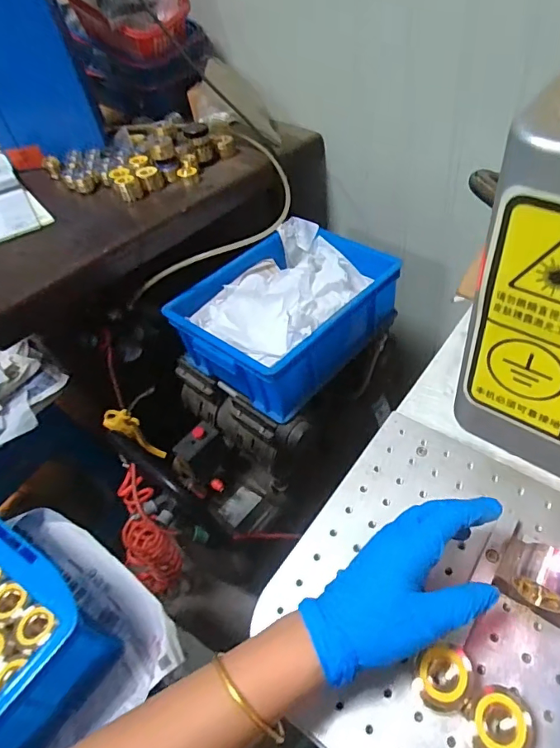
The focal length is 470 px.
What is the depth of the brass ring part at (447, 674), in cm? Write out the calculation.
Endpoints: (442, 643), (443, 712)
True span ≈ 4.8 cm
Span in pixels = sqrt((443 - 442)^2 + (712 - 643)^2) = 69 px
Depth = focal length * true span / span in pixels = 470 * 4.8 / 69 = 32.7 cm
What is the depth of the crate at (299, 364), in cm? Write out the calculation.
Endpoints: (212, 378), (353, 241)
True span ≈ 34.6 cm
Span in pixels = sqrt((353 - 212)^2 + (378 - 241)^2) = 197 px
Depth = focal length * true span / span in pixels = 470 * 34.6 / 197 = 82.5 cm
